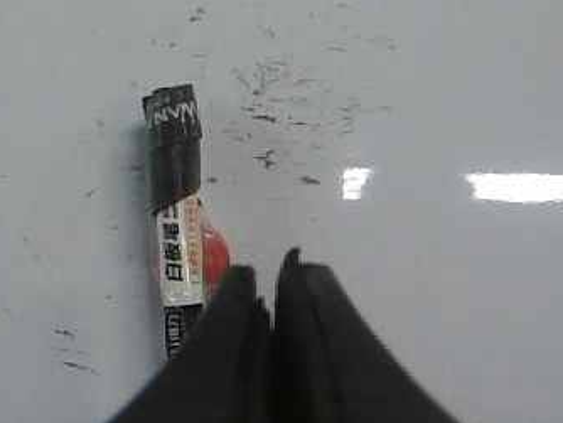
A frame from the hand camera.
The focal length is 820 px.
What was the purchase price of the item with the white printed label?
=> The photo cannot tell.
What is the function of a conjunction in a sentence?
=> A conjunction connects words, phrases, or clauses within a sentence.
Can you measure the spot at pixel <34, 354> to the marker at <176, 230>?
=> 7.9 cm
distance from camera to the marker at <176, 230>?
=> 30.0 cm
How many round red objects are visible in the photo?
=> One red object.
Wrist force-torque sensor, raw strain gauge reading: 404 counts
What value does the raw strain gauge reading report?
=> 404 counts.
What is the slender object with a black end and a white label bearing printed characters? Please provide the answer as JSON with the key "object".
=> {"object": "marker"}
